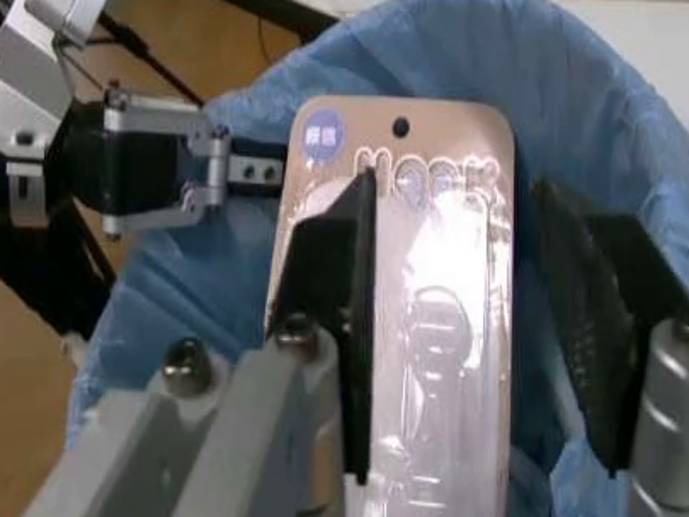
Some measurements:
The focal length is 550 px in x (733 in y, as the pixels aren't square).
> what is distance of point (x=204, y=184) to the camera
10.9 in
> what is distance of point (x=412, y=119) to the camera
9.5 in
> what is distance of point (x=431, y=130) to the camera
9.4 in
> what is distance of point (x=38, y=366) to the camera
59.7 in
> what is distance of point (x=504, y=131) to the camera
9.0 in
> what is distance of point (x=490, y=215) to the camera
8.9 in
